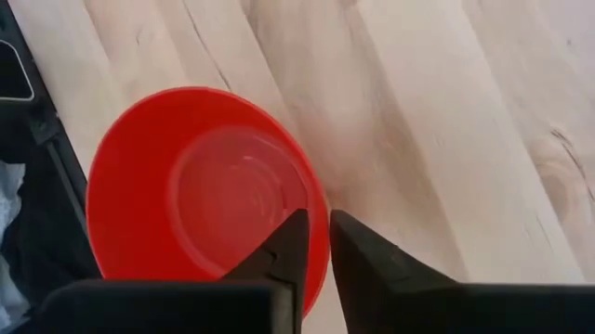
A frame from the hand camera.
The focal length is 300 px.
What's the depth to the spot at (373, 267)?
6.5 cm
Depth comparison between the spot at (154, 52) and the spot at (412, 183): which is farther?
the spot at (154, 52)
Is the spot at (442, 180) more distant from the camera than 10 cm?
yep
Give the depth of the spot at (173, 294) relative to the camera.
3.4 cm
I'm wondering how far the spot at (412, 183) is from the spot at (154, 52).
15.9 cm
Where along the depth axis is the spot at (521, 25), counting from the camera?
12.6 cm
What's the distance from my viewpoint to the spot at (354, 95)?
14.8 cm
